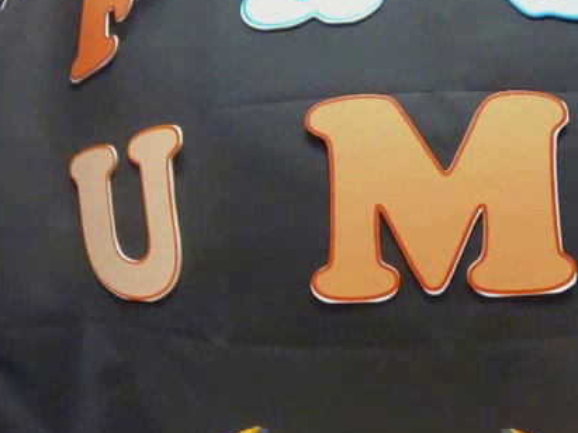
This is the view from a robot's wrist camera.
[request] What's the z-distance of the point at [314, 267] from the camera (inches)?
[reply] 23.2 inches
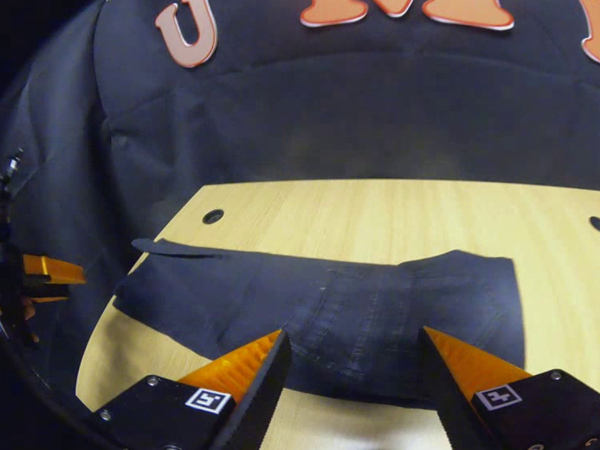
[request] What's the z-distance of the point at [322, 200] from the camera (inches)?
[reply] 21.5 inches
